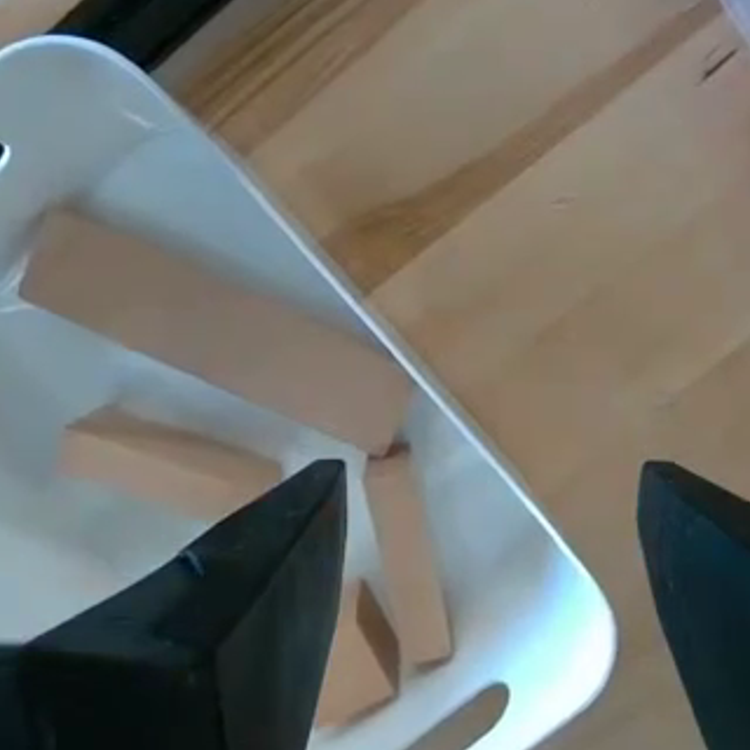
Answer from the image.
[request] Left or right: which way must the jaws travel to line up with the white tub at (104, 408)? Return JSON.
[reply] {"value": "left"}
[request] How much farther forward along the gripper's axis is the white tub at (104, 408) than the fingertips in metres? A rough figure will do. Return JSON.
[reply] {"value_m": 0.13}
